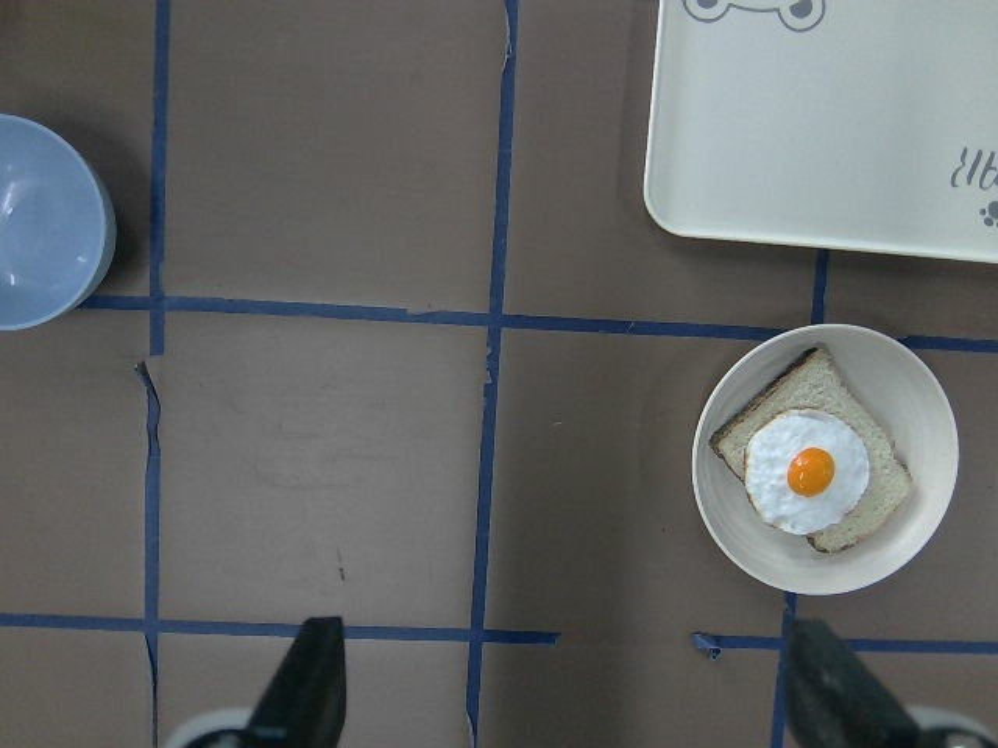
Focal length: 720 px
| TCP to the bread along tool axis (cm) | 36.7 |
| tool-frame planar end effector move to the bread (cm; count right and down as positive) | 21.3, -1.5 |
